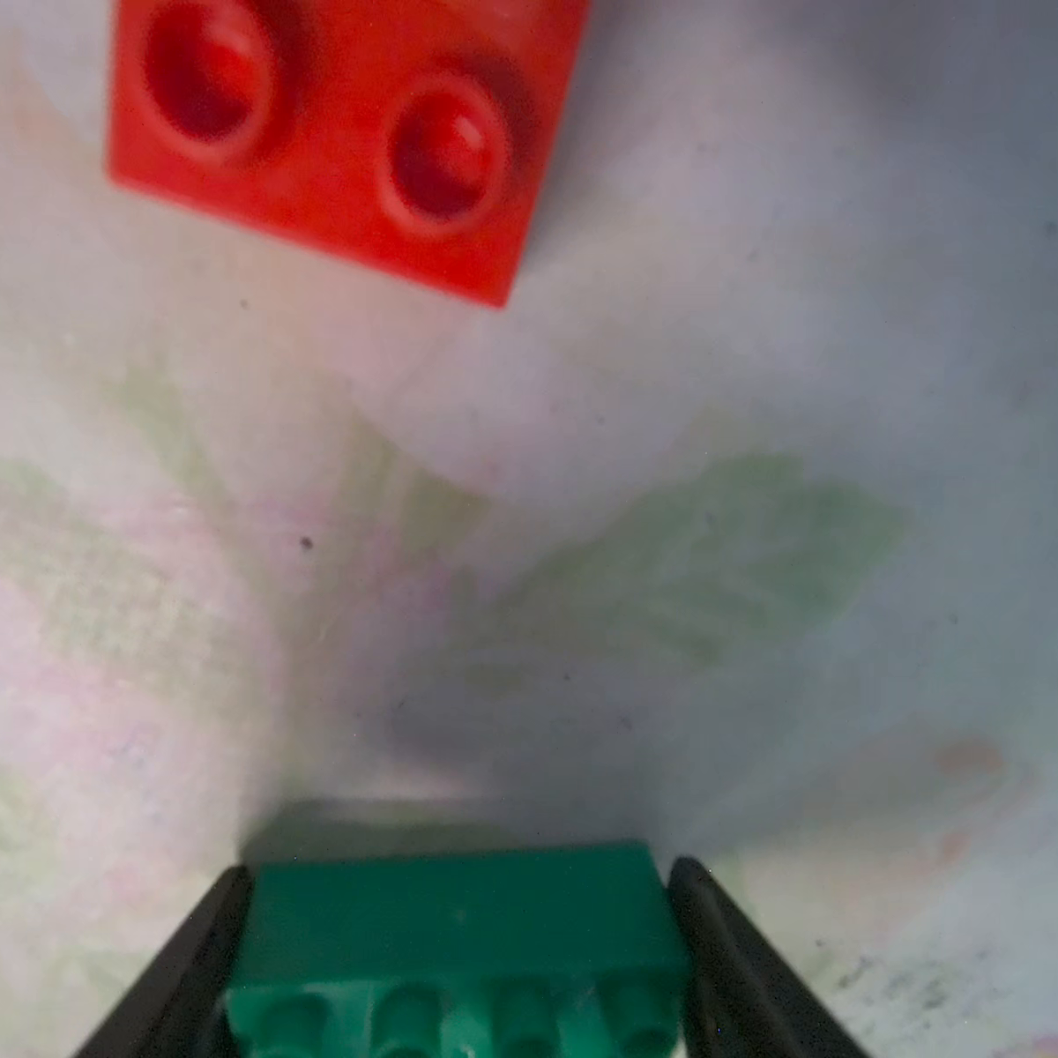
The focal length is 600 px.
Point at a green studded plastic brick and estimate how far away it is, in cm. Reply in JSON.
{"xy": [503, 953], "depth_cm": 8.1}
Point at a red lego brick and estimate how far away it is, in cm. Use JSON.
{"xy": [421, 119], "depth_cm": 4.4}
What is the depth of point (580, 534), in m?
0.078
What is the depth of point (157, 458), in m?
0.071
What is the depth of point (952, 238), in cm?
6.7
